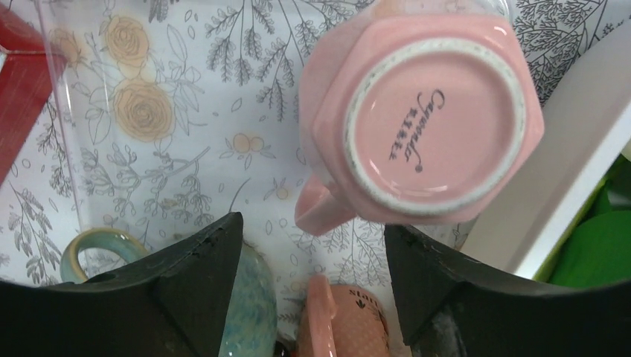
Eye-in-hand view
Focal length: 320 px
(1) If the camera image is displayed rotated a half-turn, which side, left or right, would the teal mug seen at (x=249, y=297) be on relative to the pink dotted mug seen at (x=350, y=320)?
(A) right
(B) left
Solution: (A)
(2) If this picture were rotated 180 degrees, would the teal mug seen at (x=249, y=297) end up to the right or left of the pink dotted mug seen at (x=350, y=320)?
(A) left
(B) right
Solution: (B)
